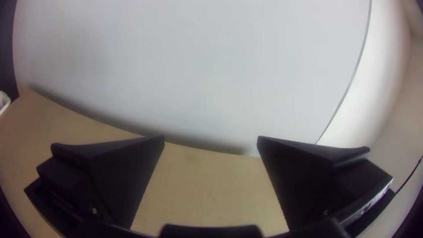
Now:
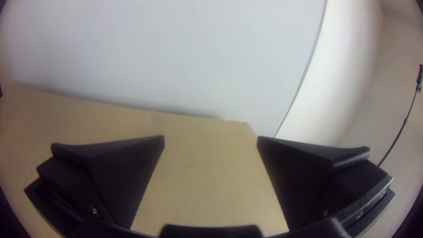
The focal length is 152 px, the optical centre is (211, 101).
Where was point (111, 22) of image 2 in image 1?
[138, 39]
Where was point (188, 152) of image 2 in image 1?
[223, 198]
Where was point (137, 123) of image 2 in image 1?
[169, 161]
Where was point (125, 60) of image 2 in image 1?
[155, 85]
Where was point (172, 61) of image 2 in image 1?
[209, 91]
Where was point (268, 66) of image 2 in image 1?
[307, 101]
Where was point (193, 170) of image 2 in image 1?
[228, 217]
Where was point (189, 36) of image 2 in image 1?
[231, 66]
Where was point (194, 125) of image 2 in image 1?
[229, 165]
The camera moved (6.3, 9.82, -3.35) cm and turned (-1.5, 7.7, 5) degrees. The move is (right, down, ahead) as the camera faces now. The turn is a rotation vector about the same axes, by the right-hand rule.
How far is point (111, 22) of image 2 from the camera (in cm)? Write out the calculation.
Same point in image 1: (138, 39)
Lens distortion: too large to triangulate
Depth by eye ≈ 37.7 cm
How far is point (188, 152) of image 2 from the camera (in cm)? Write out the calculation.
Same point in image 1: (223, 198)
Lens distortion: too large to triangulate
Depth by eye ≈ 34.9 cm
